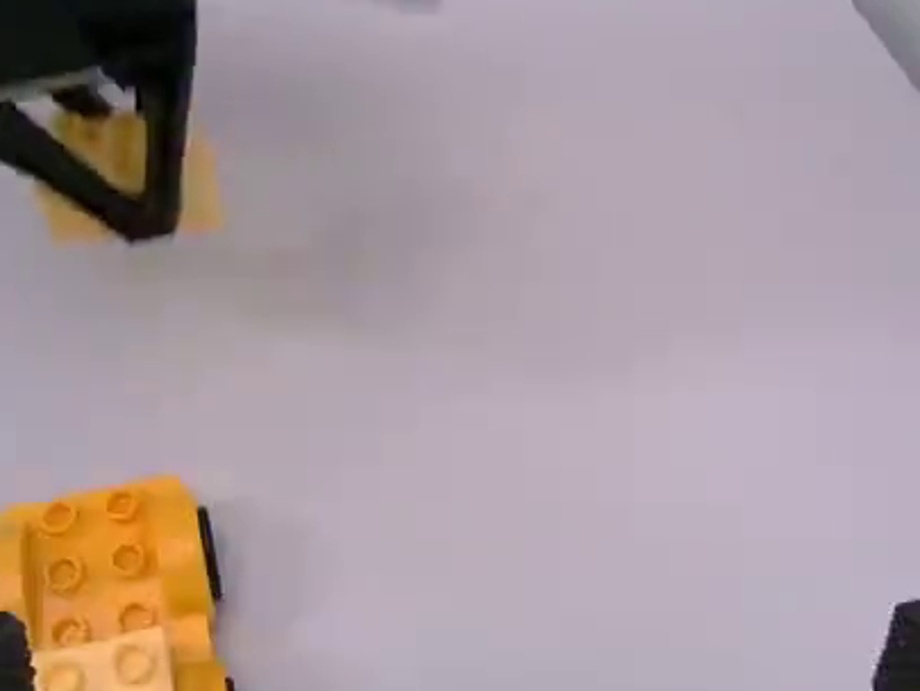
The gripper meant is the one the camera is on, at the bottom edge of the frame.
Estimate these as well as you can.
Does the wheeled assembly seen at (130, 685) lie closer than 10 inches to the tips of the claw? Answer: yes
